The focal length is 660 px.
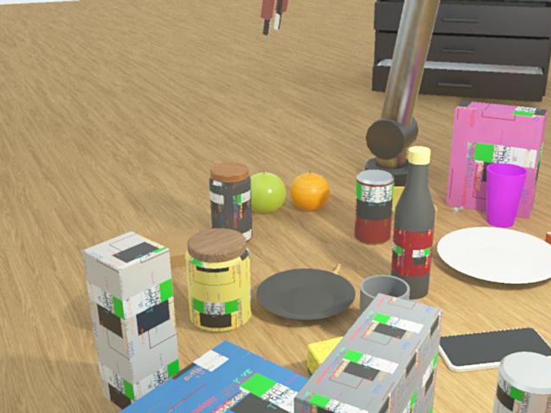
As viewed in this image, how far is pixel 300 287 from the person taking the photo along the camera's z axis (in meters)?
1.04

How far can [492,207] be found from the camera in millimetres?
1227

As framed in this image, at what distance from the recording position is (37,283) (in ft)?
3.52

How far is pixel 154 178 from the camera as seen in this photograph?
1.50m

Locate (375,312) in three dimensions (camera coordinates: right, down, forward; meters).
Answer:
(0.088, 0.094, 0.579)

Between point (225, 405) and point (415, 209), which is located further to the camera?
point (415, 209)

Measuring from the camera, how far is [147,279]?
727 mm

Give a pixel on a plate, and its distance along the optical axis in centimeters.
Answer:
(306, 293), 101.9 centimeters

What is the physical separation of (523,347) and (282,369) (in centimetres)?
33.9

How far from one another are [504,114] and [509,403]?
0.71 meters

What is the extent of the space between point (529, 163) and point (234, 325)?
0.66m

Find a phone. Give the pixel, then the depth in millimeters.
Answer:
(491, 348), 872 millimeters

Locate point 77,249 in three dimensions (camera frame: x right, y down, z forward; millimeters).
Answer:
(-347, 76, 1179)

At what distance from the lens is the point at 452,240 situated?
3.777 ft

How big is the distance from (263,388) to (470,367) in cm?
28.0

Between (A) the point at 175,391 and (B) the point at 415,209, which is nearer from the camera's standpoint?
(A) the point at 175,391

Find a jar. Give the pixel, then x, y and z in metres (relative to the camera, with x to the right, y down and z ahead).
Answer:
(231,198), at (-0.076, -0.014, 1.138)

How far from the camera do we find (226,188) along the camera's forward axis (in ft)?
3.71

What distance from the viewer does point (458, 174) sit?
130.1cm
